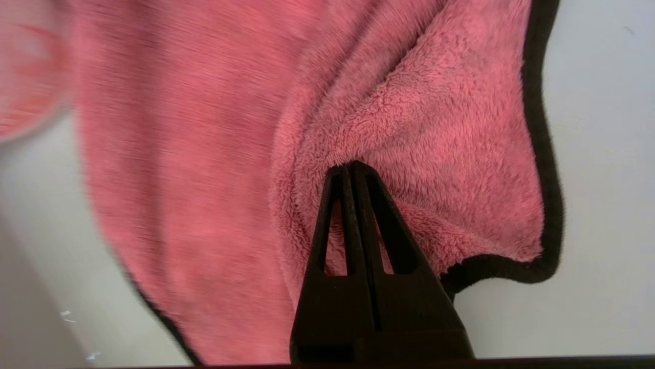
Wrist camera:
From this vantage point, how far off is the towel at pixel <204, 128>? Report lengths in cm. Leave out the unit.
14
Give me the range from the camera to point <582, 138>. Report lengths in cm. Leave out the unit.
12
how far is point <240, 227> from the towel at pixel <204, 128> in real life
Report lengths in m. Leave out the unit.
0.05
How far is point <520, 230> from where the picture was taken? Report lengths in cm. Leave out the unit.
13
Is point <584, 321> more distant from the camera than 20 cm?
No
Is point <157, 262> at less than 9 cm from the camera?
No
